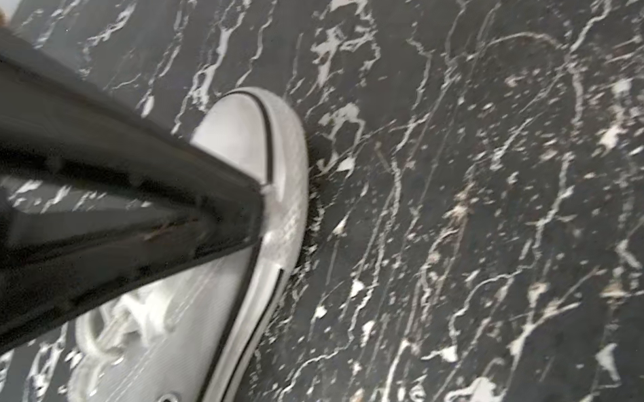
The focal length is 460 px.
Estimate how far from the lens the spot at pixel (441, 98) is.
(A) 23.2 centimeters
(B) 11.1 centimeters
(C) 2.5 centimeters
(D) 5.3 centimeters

(A) 23.2 centimeters

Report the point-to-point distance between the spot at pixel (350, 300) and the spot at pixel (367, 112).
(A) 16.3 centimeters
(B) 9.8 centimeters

(B) 9.8 centimeters

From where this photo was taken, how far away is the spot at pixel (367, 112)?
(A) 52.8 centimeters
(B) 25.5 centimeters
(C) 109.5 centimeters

(B) 25.5 centimeters

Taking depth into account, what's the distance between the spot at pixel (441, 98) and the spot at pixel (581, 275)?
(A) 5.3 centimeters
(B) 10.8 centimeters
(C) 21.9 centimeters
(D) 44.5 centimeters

(B) 10.8 centimeters

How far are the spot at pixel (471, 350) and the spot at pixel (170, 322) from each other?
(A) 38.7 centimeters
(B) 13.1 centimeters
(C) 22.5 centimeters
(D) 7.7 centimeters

(B) 13.1 centimeters

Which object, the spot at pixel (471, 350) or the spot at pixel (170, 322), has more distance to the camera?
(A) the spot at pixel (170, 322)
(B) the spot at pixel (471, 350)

(A) the spot at pixel (170, 322)

